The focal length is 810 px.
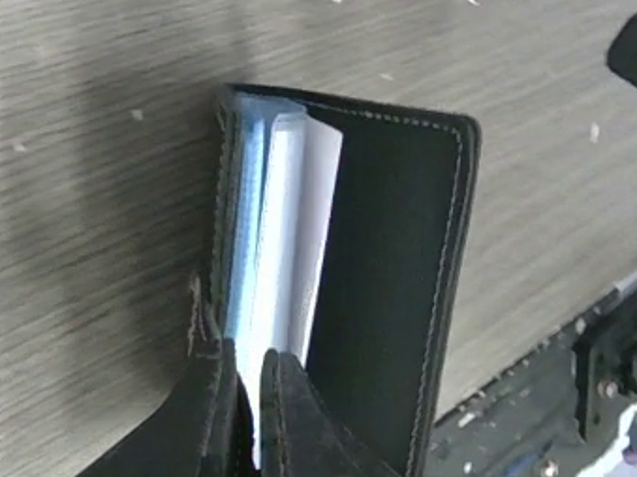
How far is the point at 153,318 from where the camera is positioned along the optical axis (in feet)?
0.78

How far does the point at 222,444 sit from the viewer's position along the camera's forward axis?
0.326 feet

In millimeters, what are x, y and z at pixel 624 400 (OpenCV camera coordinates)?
(176, 95, 481)

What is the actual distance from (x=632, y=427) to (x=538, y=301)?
0.16 m

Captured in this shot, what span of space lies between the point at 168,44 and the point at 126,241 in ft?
0.18

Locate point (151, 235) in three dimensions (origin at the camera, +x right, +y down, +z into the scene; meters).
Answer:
(-0.048, -0.001, 0.231)

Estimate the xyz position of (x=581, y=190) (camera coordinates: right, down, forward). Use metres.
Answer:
(0.126, -0.023, 0.402)

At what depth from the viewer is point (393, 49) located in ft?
0.93

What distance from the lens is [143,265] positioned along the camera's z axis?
23.2cm

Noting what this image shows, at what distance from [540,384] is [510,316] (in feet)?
0.19

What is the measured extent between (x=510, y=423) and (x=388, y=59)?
0.700 feet

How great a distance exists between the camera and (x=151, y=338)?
24.1 cm

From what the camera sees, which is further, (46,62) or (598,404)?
(598,404)

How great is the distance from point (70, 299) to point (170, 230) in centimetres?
3.6

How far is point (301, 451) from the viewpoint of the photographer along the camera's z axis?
9.1 cm

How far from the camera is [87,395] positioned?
22.9 centimetres

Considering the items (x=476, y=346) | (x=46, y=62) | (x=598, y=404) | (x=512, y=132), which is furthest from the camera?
(x=598, y=404)

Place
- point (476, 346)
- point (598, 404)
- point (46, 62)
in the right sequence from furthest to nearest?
point (598, 404), point (476, 346), point (46, 62)

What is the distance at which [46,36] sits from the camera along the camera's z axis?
0.638 feet

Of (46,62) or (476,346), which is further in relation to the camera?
(476,346)

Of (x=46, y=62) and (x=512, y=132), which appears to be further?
(x=512, y=132)

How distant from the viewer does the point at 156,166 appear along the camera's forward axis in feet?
0.74

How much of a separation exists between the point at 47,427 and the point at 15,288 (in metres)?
0.04
